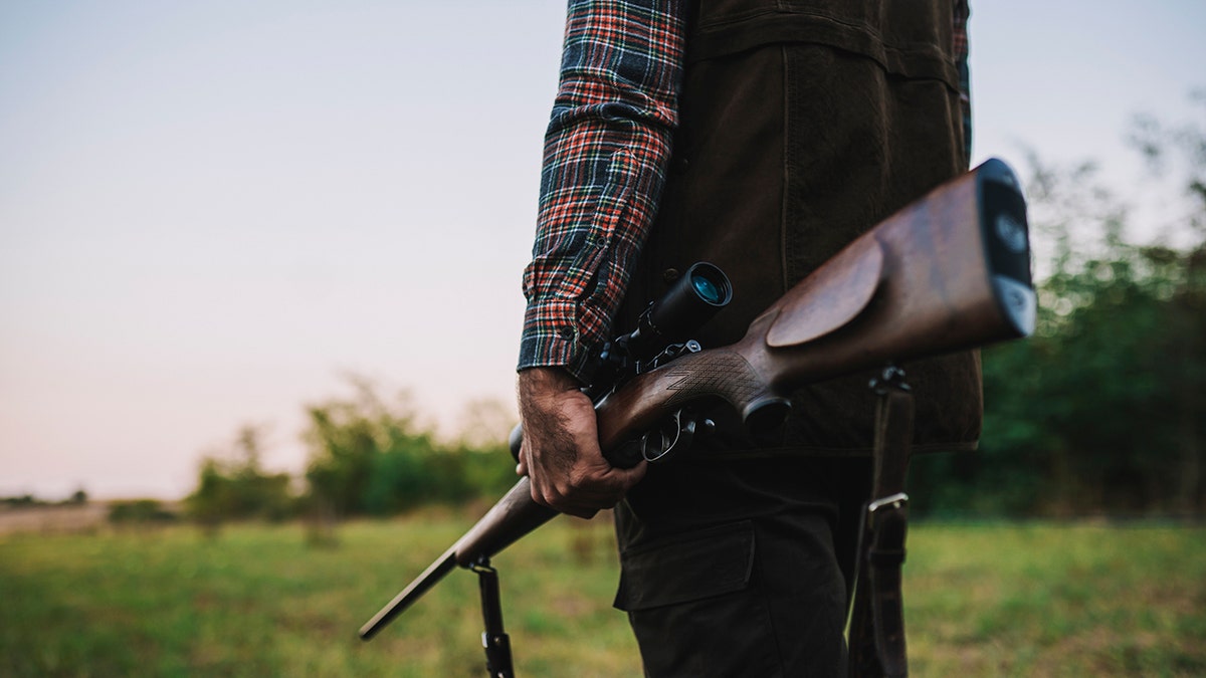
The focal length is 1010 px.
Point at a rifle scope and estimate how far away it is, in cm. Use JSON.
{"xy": [680, 310], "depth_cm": 87.5}
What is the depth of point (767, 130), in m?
0.940
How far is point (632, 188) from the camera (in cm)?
93.3
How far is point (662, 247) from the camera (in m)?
0.980
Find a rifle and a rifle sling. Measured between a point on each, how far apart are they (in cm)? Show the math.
Rifle: at (794, 343), depth ≈ 77.3 cm
Rifle sling: at (882, 545), depth ≈ 74.5 cm
Gap across the image ≈ 16.2 cm
Depth gap = 77.3 - 74.5 = 2.8 cm
Distance = √(gap across the image² + depth gap²) = √(16.2² + 2.8²) = 16.4 cm
